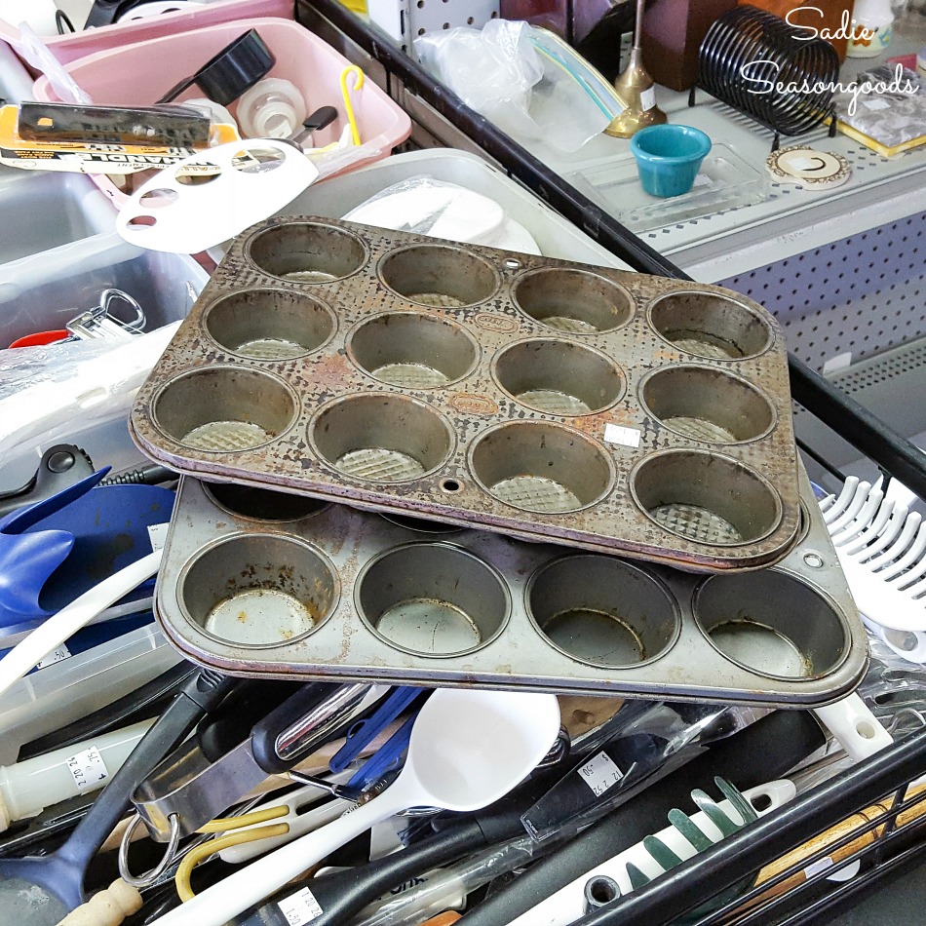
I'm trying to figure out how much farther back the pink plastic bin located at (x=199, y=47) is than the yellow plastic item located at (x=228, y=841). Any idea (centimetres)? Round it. 46
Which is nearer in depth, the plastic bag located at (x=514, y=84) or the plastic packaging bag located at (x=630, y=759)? plastic packaging bag
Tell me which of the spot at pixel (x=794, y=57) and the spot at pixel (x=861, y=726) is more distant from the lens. spot at pixel (x=794, y=57)
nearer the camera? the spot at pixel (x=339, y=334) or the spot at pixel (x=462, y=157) spot at pixel (x=339, y=334)
